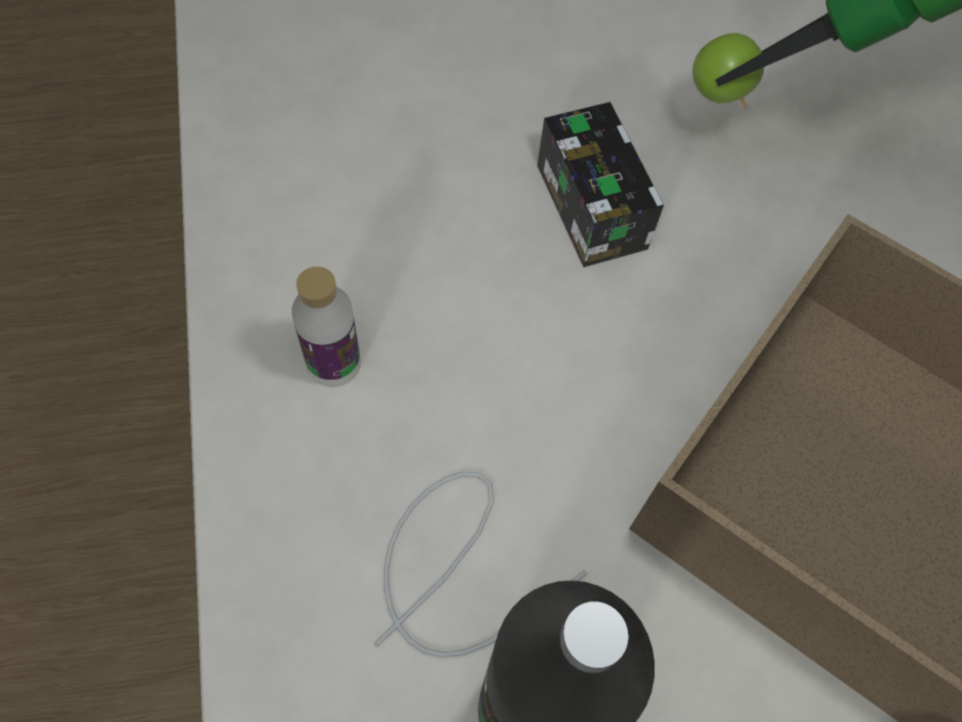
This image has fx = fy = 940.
Query: What is the depth value of the bottle at [568, 659] (mm)?
Result: 445
Query: Depth of the box at [598, 183] from the viewer (mm)?
Result: 851
Query: What's the distance to the point at [750, 499] from the camera position (mm)?
Result: 796
Query: Say the depth of the point at [830, 438]. [mm]
Result: 824
Query: Depth reading at the point at [935, 235] (mm)?
Result: 930
Query: how far between the bottle at [568, 659] and the box at [598, 183]
[mm]
Result: 510
